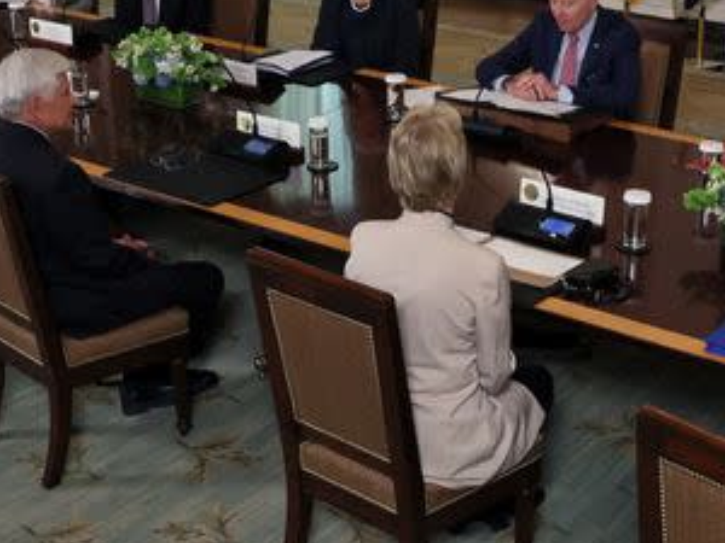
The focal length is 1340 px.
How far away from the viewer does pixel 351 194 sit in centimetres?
384

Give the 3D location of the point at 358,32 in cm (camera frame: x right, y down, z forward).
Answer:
(-1, -95, 537)

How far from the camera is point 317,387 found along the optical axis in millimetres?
2958

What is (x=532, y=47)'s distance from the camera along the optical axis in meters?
4.90

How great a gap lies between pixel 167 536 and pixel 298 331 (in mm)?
984

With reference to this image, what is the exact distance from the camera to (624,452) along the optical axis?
3.95m

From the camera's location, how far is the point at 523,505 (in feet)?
10.8

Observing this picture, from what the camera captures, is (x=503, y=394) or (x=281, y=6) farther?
(x=281, y=6)

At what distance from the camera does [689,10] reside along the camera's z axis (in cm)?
810

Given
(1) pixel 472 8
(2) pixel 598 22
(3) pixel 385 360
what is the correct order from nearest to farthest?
1. (3) pixel 385 360
2. (2) pixel 598 22
3. (1) pixel 472 8

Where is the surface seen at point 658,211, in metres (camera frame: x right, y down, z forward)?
(0.82, -0.17, 3.65)

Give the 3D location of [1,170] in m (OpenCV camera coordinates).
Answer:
(-0.94, -0.27, 3.59)

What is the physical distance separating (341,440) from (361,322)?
42 centimetres

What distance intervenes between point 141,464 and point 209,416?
12.5 inches

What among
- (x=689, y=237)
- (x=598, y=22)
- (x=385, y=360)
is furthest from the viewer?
(x=598, y=22)

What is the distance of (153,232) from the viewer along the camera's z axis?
557 centimetres

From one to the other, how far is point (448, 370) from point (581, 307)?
388 mm

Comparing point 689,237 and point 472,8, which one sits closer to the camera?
point 689,237

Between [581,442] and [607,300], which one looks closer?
[607,300]

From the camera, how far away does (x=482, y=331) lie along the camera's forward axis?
286 cm

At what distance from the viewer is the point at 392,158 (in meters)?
2.87

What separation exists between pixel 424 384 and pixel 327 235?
2.39 feet

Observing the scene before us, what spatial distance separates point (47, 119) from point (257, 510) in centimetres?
122
